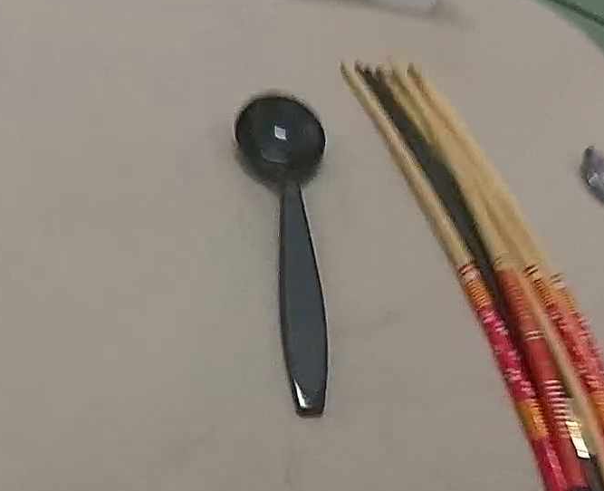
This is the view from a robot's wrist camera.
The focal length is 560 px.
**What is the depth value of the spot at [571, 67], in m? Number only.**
0.396

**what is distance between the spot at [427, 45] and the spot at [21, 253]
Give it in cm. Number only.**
28.0

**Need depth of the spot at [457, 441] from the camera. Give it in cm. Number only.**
14.9

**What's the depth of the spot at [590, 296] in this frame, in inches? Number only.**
8.1

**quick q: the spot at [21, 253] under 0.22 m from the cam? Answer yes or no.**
yes

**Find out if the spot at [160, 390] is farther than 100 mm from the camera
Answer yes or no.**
yes

